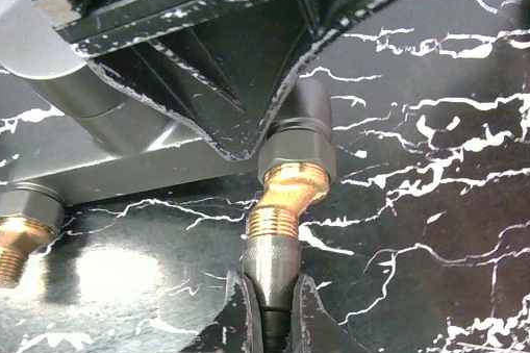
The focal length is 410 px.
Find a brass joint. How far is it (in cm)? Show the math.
Position in the image: (296, 184)
Edge pixels: (275, 235), (305, 162)
Apparent span = sqrt((305 - 275)^2 + (235 - 162)^2) = 79 px
Actual span ≈ 2.9 cm
Distance from the camera = focal length * actual span / apparent span = 410 * 2.9 / 79 = 15.1 cm
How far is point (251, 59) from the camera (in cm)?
11.9
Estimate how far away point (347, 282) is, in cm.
23.2
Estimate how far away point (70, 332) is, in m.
0.214
